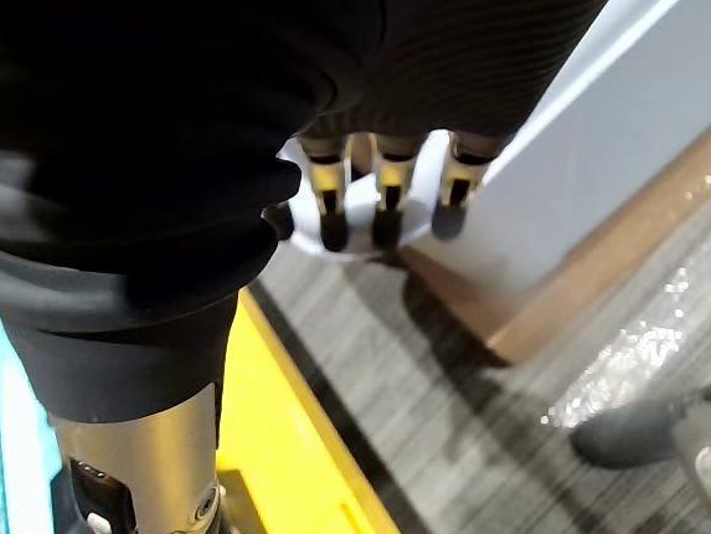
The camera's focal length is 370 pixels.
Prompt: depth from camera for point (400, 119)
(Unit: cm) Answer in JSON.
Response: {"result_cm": 8.3}

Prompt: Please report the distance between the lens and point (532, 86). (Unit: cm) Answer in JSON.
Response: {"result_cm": 7.5}

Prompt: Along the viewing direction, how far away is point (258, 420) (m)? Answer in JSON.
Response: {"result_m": 0.558}

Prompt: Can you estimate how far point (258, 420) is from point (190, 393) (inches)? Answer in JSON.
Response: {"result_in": 21.0}

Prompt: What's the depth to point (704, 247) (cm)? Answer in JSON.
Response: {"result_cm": 51.3}

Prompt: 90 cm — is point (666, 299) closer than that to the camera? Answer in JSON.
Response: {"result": true}

